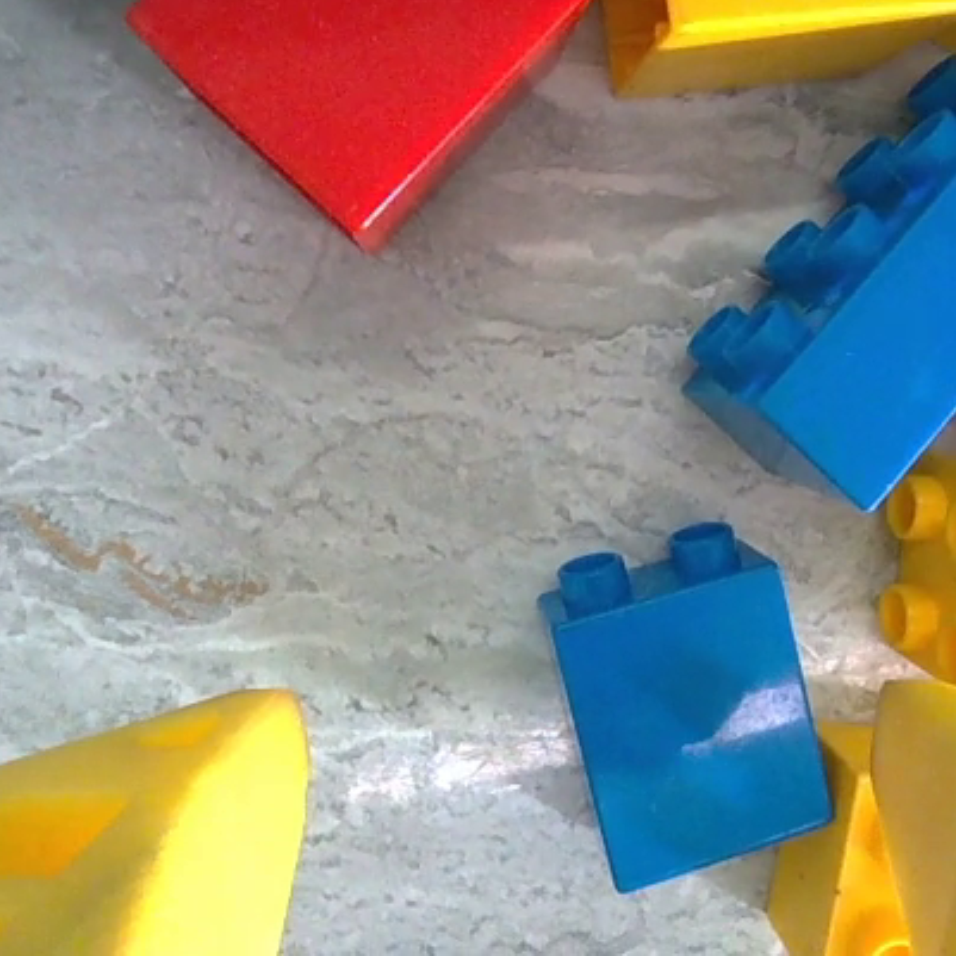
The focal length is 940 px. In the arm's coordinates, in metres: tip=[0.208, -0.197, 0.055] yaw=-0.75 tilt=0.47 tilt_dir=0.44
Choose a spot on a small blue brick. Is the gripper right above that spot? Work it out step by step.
Small blue brick: pixel (692, 704)
Spot straight below the gripper: (544, 651)
Offset right in the picture ≈ 0.019 m
Offset up in the picture ≈ -0.008 m
Picture right, in the arm's axes = (cos(yaw), sin(yaw)) = (cos(-0.75), sin(-0.75)) = (0.732, -0.682)
Picture up, in the arm's axes = (-sin(yaw), cos(yaw)) = (0.682, 0.732)
Move = offset right × picture right + offset up × picture up = 0.019 × (0.732, -0.682) + (-0.008) × (0.682, 0.732) = (0.008, -0.019) m
New position = tip + move = (0.208, -0.197) + (0.008, -0.019) = (0.216, -0.216) m
Distance to move = √(0.008² + (-0.019)²) = 0.021 m
Lined up (within 0.02 m)? 0.021 ≥ 0.02, so no
